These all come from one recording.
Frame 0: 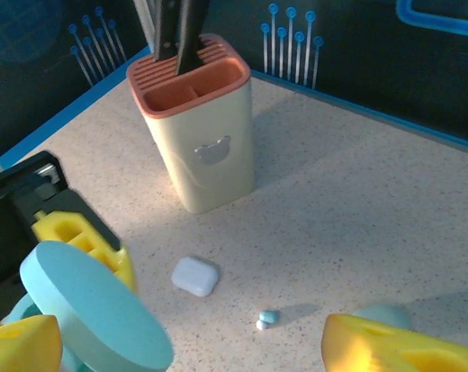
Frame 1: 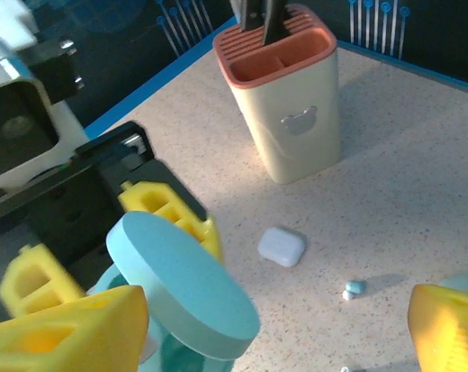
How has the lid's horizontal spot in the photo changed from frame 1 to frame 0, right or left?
left
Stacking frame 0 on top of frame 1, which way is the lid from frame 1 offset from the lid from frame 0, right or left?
right
